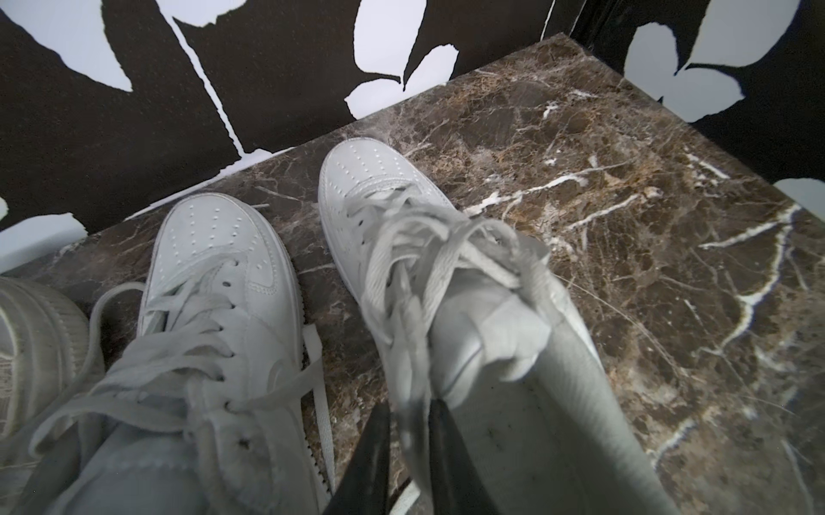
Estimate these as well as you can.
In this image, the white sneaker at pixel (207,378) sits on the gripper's left.
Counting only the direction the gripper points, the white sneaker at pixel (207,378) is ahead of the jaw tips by 1.0 cm.
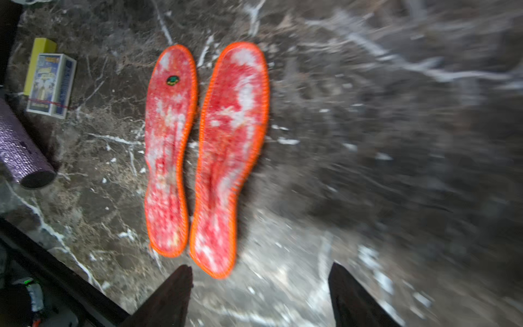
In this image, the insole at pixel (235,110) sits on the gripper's left.
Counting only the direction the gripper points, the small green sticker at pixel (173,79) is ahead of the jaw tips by 17.8 cm.
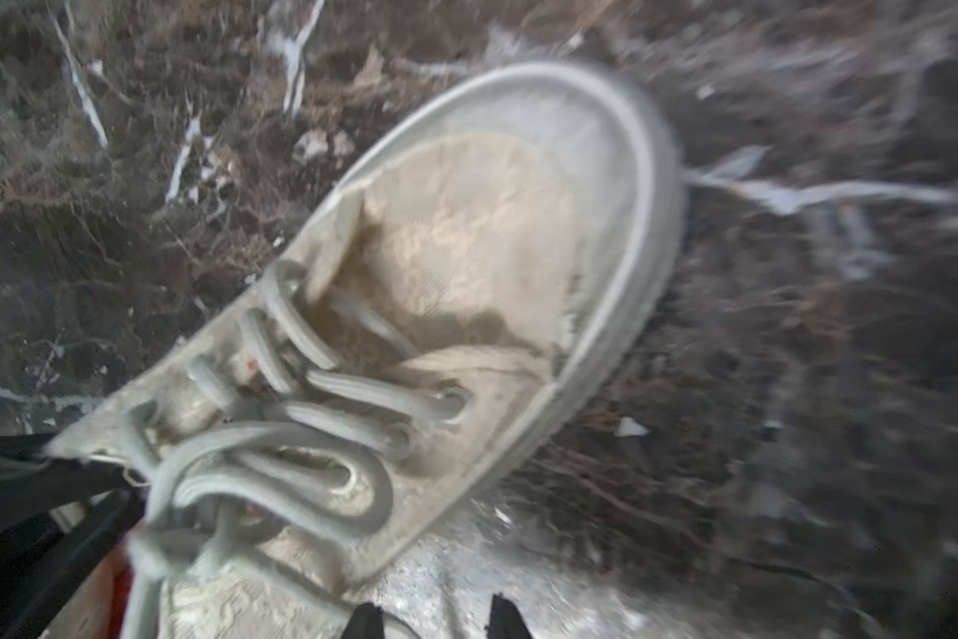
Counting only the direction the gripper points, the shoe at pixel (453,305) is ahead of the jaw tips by 4.7 cm.
